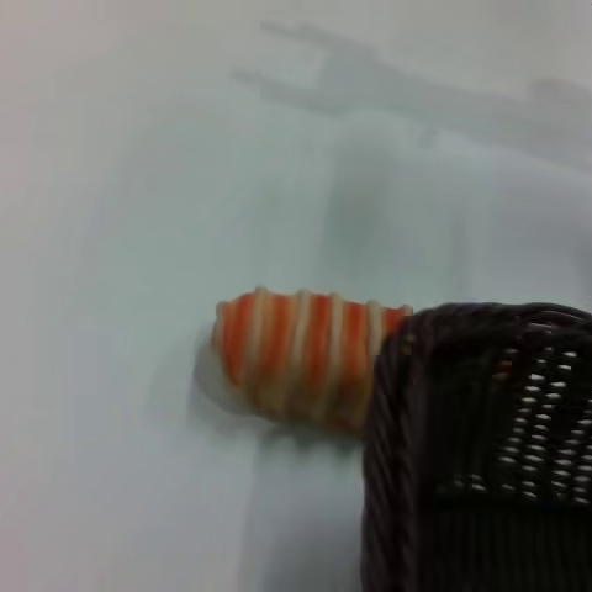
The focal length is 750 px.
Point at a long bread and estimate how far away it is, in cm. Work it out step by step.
Position in the image: (299, 355)
Edges: (295, 422), (317, 294)
Span in pixels = sqrt((317 - 295)**2 + (422 - 294)**2) = 130 px
True span ~ 6.4 cm
Distance from the camera = focal length * true span / span in pixels = 750 * 6.4 / 130 = 36.9 cm
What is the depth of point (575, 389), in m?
0.332
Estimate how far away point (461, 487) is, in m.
0.357
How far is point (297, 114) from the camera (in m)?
0.514
